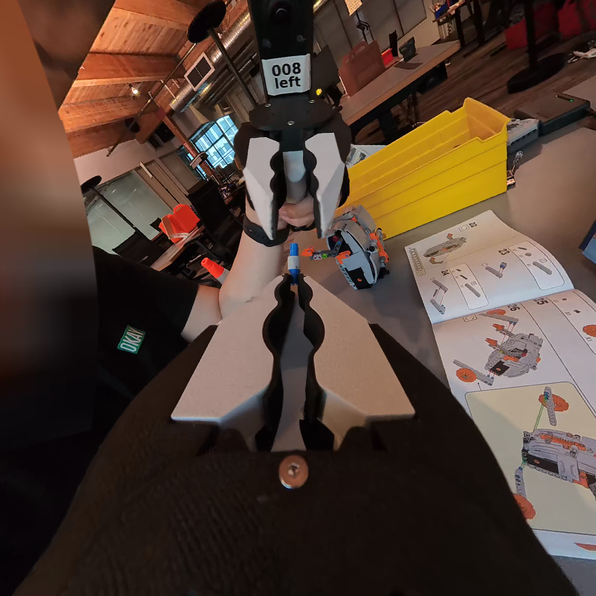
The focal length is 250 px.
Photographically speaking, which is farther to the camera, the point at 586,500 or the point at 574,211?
the point at 574,211

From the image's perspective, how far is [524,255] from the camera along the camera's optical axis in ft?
0.87

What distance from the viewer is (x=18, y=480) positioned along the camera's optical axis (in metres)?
0.23

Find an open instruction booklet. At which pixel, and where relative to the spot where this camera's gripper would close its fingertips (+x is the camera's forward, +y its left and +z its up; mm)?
(516, 322), offset (81, -206, -36)

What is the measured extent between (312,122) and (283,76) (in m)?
0.05

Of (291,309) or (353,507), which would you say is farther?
(291,309)

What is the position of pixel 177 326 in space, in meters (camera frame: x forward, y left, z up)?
(0.408, 0.197, -0.046)

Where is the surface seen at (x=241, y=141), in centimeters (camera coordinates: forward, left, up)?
(20.1, 4.6, 12.5)

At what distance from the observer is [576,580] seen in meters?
0.14

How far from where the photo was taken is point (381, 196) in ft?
1.36

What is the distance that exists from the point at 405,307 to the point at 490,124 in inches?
12.38

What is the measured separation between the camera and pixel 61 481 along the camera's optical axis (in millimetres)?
254

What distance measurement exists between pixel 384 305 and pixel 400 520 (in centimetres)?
33.5

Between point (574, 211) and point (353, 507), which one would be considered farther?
point (574, 211)

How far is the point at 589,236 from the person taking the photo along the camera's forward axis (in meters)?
0.22

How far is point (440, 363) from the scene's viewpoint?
25.7 cm

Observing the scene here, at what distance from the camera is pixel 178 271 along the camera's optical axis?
2812 millimetres

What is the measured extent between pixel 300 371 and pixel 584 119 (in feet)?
1.95

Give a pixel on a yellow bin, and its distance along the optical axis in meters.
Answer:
(435, 167), 0.369 meters
